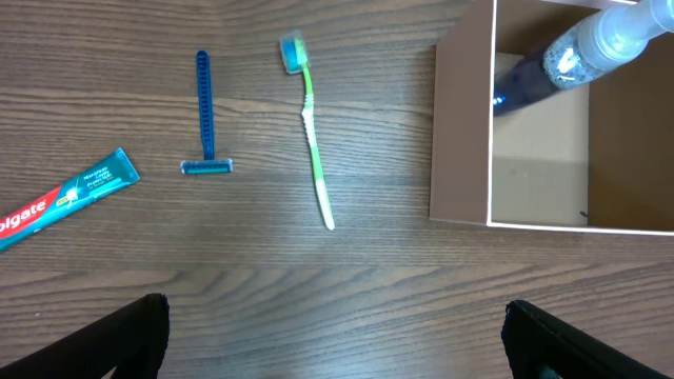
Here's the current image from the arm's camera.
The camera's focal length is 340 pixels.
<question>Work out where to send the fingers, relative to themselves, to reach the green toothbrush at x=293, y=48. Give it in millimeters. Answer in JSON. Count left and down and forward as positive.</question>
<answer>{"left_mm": 42, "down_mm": -51, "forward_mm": 276}</answer>
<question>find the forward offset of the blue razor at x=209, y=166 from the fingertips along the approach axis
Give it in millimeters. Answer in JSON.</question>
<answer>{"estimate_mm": 212}</answer>
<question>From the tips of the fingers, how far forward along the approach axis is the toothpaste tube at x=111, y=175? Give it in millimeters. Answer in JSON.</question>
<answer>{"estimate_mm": 198}</answer>
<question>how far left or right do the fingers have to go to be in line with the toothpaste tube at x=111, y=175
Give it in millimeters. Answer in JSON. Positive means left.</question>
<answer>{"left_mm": 196}</answer>
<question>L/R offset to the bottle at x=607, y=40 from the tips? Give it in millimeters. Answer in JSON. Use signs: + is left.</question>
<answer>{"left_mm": -189}</answer>
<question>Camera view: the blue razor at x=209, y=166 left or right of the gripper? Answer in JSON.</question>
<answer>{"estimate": "left"}</answer>
